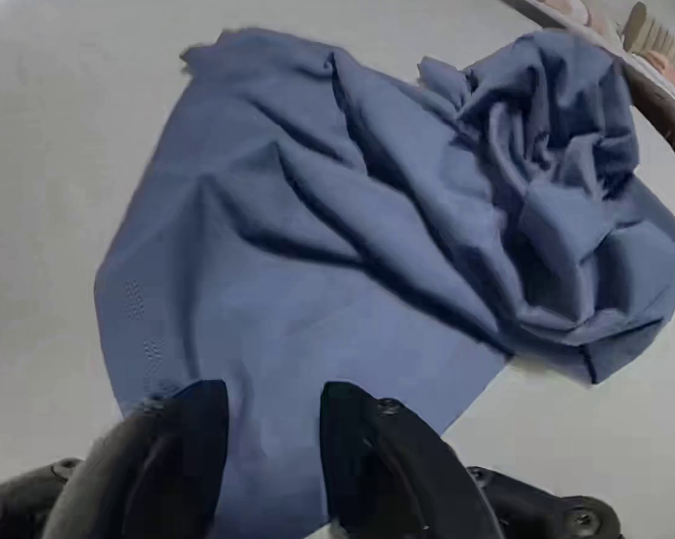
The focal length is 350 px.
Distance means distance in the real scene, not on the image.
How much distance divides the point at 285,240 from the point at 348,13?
13.68 inches

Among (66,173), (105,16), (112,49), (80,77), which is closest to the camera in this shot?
(66,173)

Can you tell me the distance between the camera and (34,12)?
0.261 metres

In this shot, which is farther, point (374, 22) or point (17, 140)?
point (374, 22)

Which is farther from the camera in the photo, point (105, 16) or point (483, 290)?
point (105, 16)

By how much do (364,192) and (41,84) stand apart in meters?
0.255

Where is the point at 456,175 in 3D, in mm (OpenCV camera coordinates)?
(62, -47, 170)

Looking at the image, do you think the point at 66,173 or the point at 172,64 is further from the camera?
the point at 172,64

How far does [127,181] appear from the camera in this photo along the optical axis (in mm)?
140

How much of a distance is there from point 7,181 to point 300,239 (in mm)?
165

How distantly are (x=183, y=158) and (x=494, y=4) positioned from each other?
1035 millimetres

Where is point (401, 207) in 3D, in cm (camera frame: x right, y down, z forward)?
(3.0, -2.8, 15.8)

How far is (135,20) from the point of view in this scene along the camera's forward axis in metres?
0.247

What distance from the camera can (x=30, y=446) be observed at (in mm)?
79

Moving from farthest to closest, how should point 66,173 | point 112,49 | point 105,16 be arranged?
1. point 105,16
2. point 112,49
3. point 66,173

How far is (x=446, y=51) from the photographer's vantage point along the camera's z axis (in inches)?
12.63

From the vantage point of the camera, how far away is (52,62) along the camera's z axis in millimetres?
188

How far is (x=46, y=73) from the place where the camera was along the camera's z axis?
6.98 inches

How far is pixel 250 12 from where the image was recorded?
11.31 inches

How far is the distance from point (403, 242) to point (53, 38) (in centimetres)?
38.7

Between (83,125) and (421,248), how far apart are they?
0.653 ft

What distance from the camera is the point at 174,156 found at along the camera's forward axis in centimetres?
14.9

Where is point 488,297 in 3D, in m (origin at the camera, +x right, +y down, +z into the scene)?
(0.069, 0.013, 0.149)
